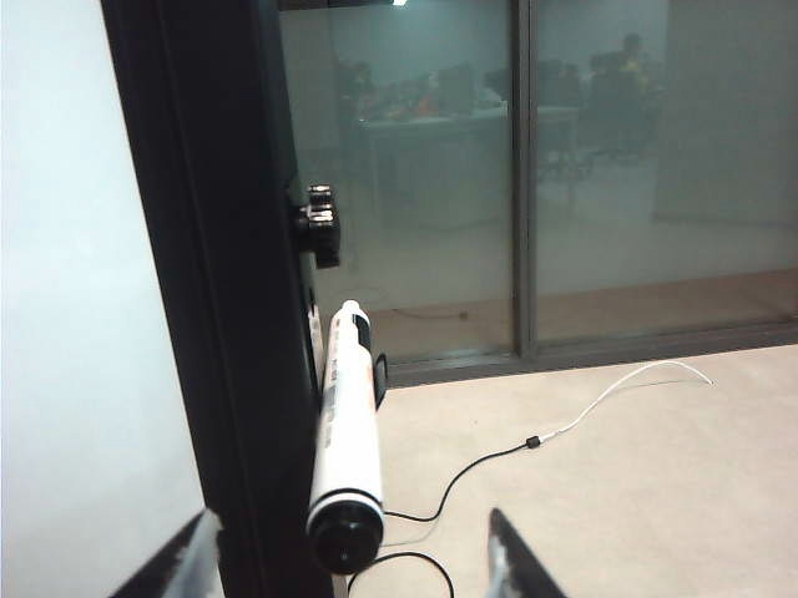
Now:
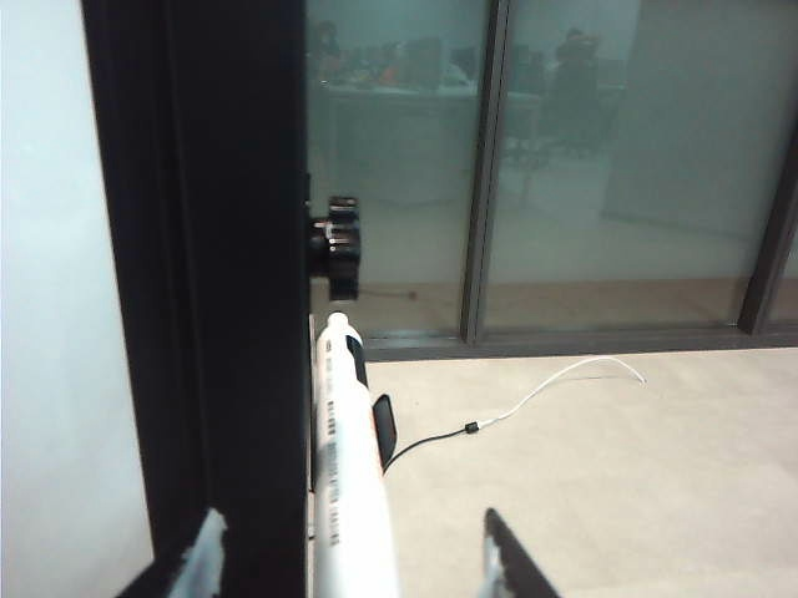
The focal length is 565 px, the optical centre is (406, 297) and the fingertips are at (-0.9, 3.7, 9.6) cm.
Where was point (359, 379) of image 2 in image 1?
[361, 343]
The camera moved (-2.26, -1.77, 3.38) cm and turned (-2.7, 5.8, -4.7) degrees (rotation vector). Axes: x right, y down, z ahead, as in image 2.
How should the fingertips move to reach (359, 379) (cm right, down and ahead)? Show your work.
Match in image 1: (361, 343)
Lens distortion: small
With the camera's turn undone = (361, 343) rotated by (2.7, -5.8, 4.7) degrees = (300, 310)
Shift in y = 310 − 379 = -69 px
Pixels from centre = 310 − 297 = 13 px
Depth = (focal length × move down − pixels from centre × move ahead) ÷ shift = (565 × (-1.77) − 13 × 3.38) ÷ (-69) = (-1000.05 − 43.94) ÷ (-69) = -1043.99 ÷ (-69) = 15.1 cm
Right of the camera = (x − centre x) × depth ÷ focal length = (359 − 406) × 15.1 ÷ 565 = -1.3 cm
Down from the camera = (y − centre y) × depth ÷ focal length = (379 − 297) × 15.1 ÷ 565 = 2.2 cm
From the fingertips = (right, down, depth) − fingertips = (-1.3, 2.2, 15.1) − (-0.9, 3.7, 9.6) = (-0.4, -1.5, 5.5) cm
Between the fingers? no
